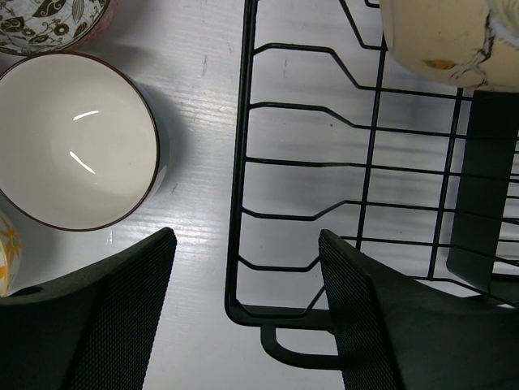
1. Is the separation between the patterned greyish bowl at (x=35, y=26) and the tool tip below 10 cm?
no
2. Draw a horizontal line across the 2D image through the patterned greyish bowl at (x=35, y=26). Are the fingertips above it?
no
